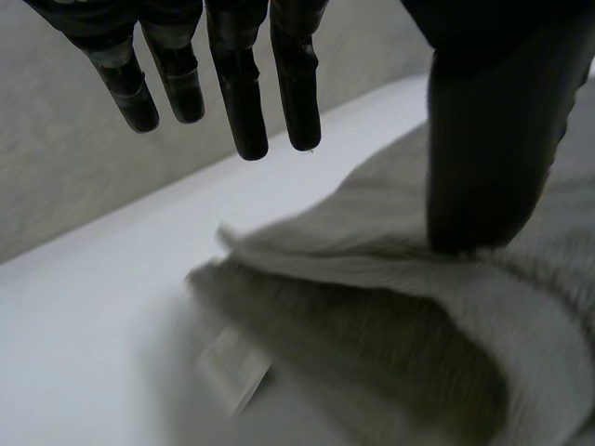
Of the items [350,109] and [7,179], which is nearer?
[7,179]

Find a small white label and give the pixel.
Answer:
(233,367)

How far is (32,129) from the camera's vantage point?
0.527m

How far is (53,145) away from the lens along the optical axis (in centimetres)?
54.4

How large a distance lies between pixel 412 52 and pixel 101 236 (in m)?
0.890

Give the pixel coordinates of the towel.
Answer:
(390,325)

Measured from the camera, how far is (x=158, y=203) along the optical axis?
551 millimetres

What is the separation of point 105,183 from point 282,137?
0.329m

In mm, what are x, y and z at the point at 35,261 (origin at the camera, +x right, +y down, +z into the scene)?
(-339, 46, 467)

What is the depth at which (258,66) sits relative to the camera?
72.1cm

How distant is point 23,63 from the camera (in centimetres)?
51.1

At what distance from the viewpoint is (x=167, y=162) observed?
0.647 metres

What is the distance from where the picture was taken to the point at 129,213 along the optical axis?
1.814 feet

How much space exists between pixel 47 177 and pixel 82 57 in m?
0.191

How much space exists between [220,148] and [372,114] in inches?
11.70

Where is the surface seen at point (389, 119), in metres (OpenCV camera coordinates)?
(0.158, -0.186, 0.633)

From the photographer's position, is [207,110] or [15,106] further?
[207,110]

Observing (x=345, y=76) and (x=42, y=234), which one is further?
(x=345, y=76)

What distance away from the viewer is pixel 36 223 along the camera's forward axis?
0.547 metres
